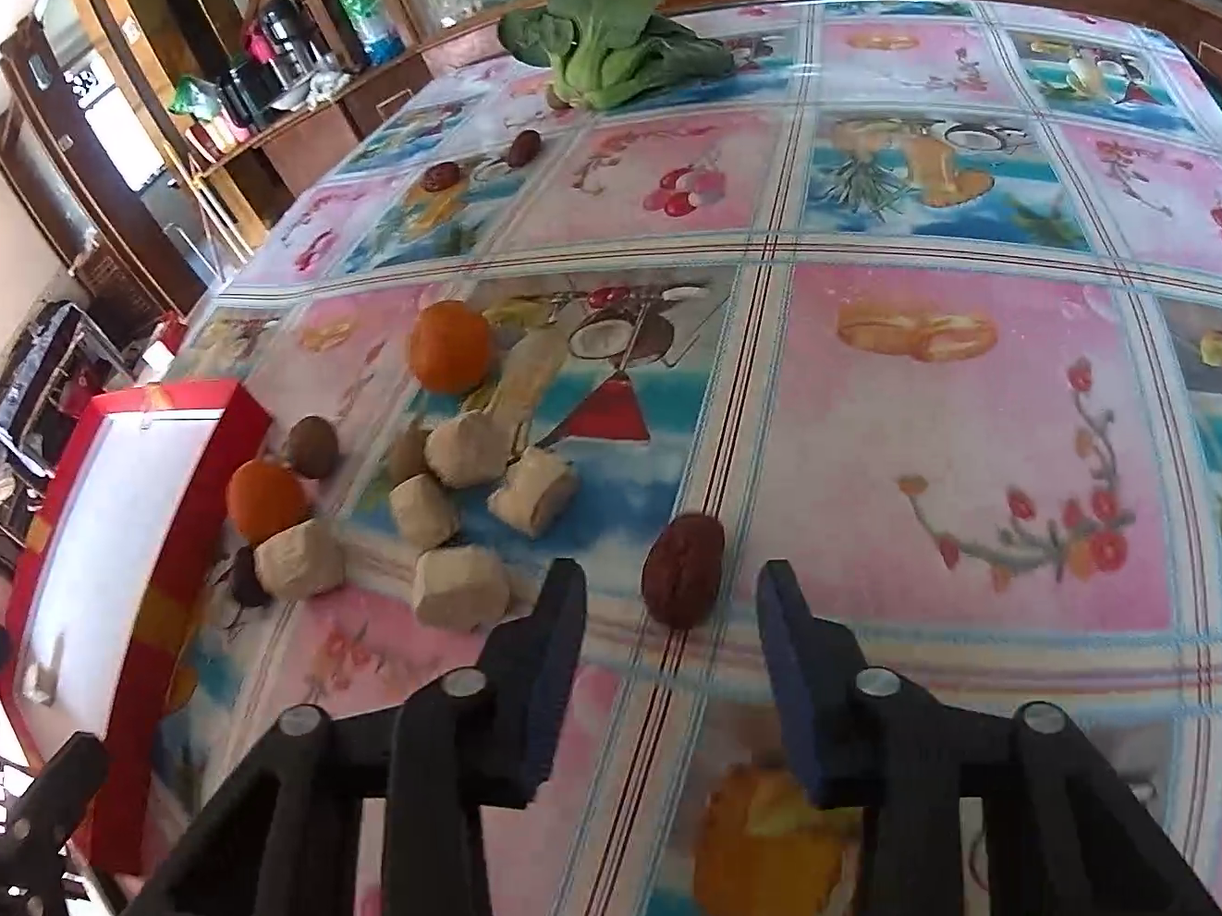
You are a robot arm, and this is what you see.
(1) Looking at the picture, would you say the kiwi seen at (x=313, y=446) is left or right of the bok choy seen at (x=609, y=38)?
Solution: left
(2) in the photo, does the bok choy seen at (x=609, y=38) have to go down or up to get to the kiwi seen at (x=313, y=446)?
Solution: down
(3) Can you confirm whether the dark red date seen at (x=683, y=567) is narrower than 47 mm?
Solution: yep
